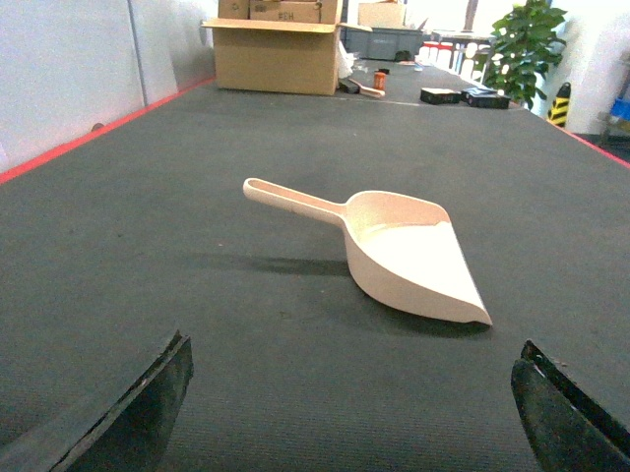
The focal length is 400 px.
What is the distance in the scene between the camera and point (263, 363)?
0.355m

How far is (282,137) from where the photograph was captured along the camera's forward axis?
1006 millimetres

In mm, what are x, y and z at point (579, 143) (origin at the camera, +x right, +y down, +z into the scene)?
(706, -281, 1089)

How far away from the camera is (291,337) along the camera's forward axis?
0.382 meters

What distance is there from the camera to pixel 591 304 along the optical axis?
0.450 metres

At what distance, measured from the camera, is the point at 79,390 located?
0.321 m

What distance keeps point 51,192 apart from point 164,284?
358 millimetres

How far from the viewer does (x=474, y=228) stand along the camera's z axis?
1.974 feet

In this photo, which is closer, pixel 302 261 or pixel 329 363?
pixel 329 363

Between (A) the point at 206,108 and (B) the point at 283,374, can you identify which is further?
(A) the point at 206,108

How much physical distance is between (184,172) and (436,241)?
1.589 feet

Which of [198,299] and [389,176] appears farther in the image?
[389,176]

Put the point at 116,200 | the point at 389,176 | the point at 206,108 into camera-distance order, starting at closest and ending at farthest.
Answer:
1. the point at 116,200
2. the point at 389,176
3. the point at 206,108

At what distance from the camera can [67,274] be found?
1.477 feet

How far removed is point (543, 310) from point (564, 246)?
0.599ft

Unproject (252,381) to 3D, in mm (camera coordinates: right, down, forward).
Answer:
(-62, 118, 338)

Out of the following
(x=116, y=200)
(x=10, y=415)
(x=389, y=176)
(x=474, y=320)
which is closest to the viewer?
(x=10, y=415)

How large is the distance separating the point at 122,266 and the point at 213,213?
166 millimetres

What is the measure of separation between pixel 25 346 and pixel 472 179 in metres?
0.758

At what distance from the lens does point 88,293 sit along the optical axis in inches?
16.64

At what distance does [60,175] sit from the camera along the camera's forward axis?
0.707 m

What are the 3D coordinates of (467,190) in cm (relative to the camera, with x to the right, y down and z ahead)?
(26.8, -10.2, 74.4)

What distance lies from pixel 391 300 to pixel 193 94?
1314 millimetres
